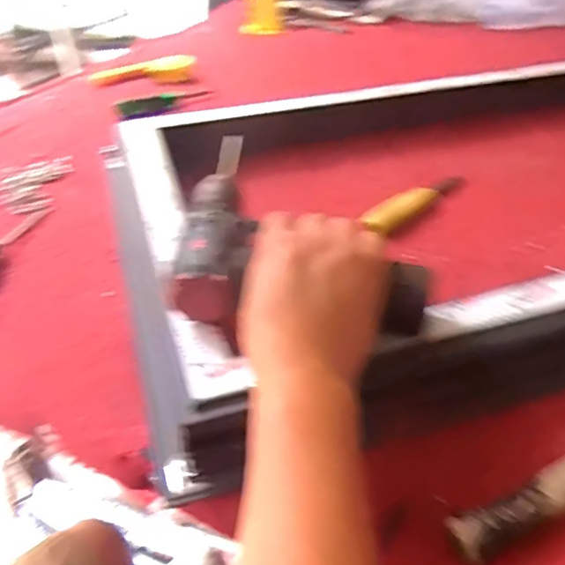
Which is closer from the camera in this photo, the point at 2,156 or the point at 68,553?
the point at 68,553

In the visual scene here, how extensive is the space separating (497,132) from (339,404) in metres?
0.656

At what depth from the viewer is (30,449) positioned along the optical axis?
130.8cm

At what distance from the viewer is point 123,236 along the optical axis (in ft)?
2.192

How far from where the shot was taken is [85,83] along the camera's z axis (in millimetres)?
1093

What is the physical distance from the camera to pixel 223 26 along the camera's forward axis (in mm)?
1397

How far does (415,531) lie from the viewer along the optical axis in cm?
37.1

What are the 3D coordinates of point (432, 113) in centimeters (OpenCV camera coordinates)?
(22.4, -25.1, 86.5)

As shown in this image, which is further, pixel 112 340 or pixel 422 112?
pixel 422 112

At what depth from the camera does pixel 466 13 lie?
4.615 ft

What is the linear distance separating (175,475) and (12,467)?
1.152 meters

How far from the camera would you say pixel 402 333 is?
424mm

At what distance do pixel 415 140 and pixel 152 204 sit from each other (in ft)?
1.273

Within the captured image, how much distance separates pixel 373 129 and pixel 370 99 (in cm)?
4.5

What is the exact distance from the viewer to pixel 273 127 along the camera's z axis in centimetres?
80.8

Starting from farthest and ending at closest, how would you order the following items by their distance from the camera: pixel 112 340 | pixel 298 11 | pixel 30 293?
pixel 298 11 > pixel 30 293 > pixel 112 340

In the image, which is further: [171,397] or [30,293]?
[30,293]

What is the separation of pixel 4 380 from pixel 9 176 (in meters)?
0.396

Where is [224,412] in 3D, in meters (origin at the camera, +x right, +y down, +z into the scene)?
(-0.040, 0.090, 0.393)

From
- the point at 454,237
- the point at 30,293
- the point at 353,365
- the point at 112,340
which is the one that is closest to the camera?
the point at 353,365

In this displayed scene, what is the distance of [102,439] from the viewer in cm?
45.3

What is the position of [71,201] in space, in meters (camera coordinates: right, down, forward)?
(-0.272, -0.103, 0.766)

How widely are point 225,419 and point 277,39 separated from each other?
1135 millimetres
